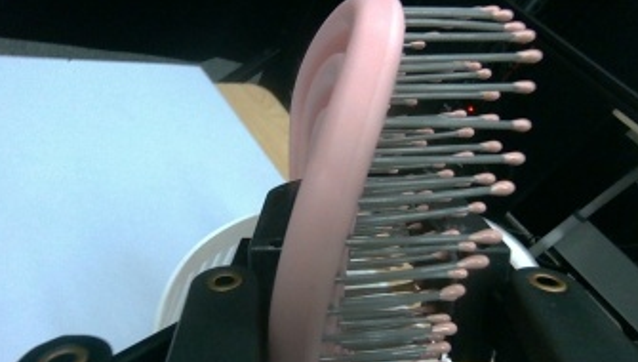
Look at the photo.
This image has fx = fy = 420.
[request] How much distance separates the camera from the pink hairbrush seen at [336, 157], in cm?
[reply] 5.9 centimetres.
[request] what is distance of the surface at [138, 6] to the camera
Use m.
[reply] 1.302 metres.
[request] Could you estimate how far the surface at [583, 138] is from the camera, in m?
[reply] 1.355 metres.
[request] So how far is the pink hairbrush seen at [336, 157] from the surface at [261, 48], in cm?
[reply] 167.6 centimetres.
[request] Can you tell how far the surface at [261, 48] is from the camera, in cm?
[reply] 163.8 centimetres.
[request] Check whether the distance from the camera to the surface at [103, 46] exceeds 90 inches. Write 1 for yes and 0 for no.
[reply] 0
